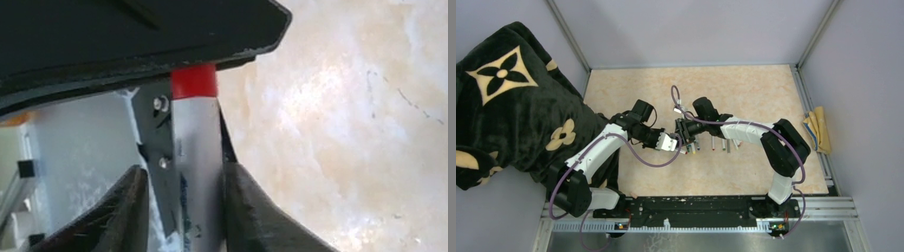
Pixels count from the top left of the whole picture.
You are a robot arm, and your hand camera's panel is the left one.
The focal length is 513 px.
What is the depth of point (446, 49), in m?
0.214
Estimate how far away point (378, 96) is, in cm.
24.5
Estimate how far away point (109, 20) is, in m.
0.123
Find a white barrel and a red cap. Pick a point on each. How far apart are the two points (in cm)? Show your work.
White barrel: at (196, 172), depth ≈ 13.7 cm
Red cap: at (194, 83), depth ≈ 13.5 cm
Gap across the image ≈ 2.4 cm
Depth gap = 13.7 − 13.5 = 0.2 cm
Total distance = √(gap across the image² + depth gap²) = √(2.4² + 0.2²) = 2.4 cm
